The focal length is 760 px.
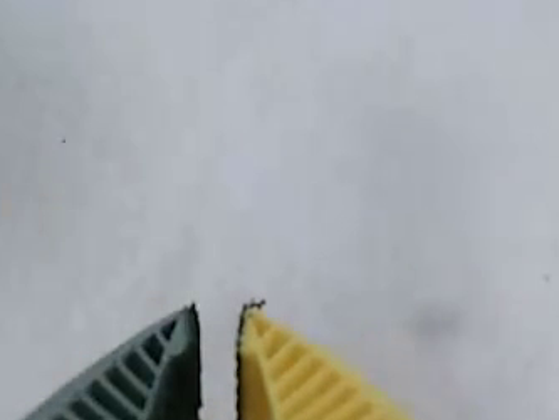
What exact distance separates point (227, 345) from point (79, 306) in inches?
1.47

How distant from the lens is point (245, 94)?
200 millimetres

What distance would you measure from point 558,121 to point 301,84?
83 mm

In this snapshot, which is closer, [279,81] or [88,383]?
[88,383]

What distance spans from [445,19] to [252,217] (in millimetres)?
83

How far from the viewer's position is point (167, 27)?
0.195 m

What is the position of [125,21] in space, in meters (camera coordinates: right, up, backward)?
(-0.039, 0.048, -0.192)

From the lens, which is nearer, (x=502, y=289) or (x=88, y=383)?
(x=88, y=383)

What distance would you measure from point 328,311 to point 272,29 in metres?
0.076

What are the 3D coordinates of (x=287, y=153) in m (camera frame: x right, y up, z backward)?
(0.002, 0.015, -0.201)

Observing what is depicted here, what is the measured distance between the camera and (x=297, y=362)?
124 millimetres

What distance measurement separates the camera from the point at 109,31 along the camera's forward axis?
7.50 inches

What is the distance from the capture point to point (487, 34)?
0.752 ft

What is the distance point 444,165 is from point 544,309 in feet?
0.165

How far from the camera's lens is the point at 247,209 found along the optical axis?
0.643ft

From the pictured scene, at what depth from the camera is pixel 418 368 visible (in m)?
0.207

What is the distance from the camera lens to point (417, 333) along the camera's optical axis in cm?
20.9

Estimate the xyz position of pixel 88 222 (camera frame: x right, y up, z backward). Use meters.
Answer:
(-0.046, -0.003, -0.183)

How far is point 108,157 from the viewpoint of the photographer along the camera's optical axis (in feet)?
0.611
